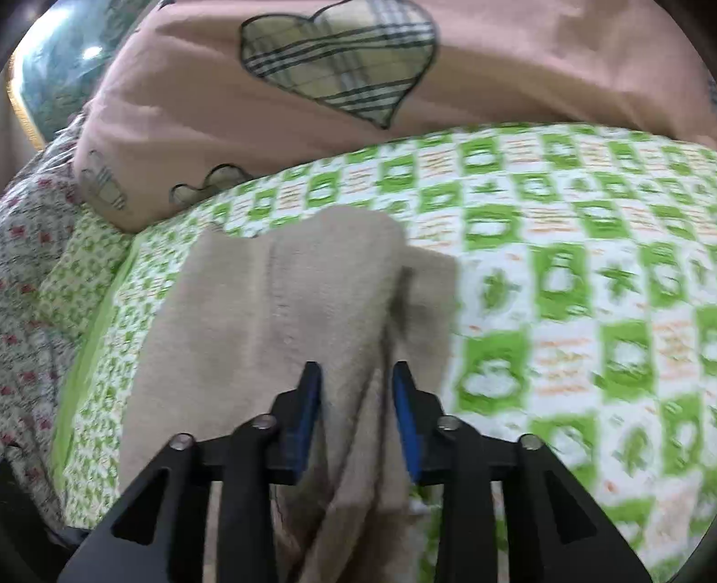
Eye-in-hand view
> Estimate depth: point (484, 381).
(A) 117 mm (B) 66 mm
A
> Camera-to-point (457, 314) range?
(A) 15 mm (B) 67 mm (C) 142 mm (D) 32 mm
C
> Need depth of point (529, 258) from the camera.
(A) 415 mm (B) 243 mm (C) 142 mm (D) 710 mm
C
> For this image, is point (174, 170) less than 170 mm away from the camera?
(A) Yes (B) No
B
